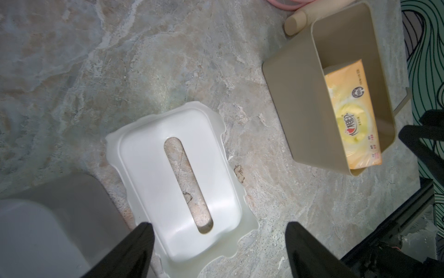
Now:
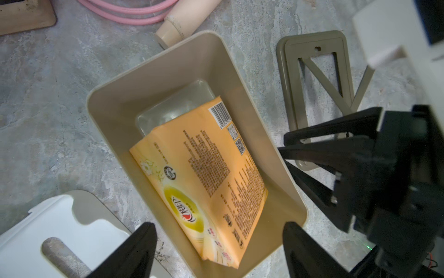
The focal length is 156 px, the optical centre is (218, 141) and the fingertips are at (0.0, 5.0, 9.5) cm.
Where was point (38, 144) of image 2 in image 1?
[183, 58]
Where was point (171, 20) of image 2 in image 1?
[306, 12]
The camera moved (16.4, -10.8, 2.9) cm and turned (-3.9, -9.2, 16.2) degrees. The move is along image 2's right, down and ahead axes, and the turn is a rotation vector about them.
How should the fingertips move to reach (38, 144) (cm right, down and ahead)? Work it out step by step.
Match in image 1: (183, 58)
Lens distortion: small
Without the rotation = (183, 58) rotated by (3.9, 9.2, -16.2) degrees = (184, 57)
Parallax in x = 184 - 38 = 146 px
Pixels from centre = 184 - 218 = -34 px
Depth = (focal length * move right - pixels from centre * move ahead) / parallax = (156 * 16.4 - (-34) * 2.9) / 146 = (2558.4 - (-98.6)) / 146 = 2657 / 146 = 18.2 cm
Right of the camera = (x - centre x) * depth / focal length = (38 - 218) * 18.2 / 156 = -21.0 cm
Down from the camera = (y - centre y) * depth / focal length = (144 - 141) * 18.2 / 156 = 0.3 cm
From the fingertips = (right, down, depth) - fingertips = (-21.0, 0.3, 18.2) - (0.0, 5.0, 9.5) = (-21.0, -4.7, 8.7) cm
Between the fingers? no
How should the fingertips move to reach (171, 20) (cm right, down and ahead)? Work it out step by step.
Match in image 1: (306, 12)
Lens distortion: small
Without the rotation = (306, 12) rotated by (3.9, 9.2, -16.2) degrees = (300, -48)
Parallax in x = 300 - 171 = 129 px
Pixels from centre = 300 - 218 = 82 px
Depth = (focal length * move right - pixels from centre * move ahead) / parallax = (156 * 16.4 - 82 * 2.9) / 129 = (2558.4 - 237.8) / 129 = 2320.6 / 129 = 18.0 cm
Right of the camera ≈ -5.5 cm
Down from the camera ≈ -13.1 cm
From the fingertips = (right, down, depth) - fingertips = (-5.5, -13.1, 18.0) - (0.0, 5.0, 9.5) = (-5.5, -18.1, 8.5) cm
Between the fingers? no
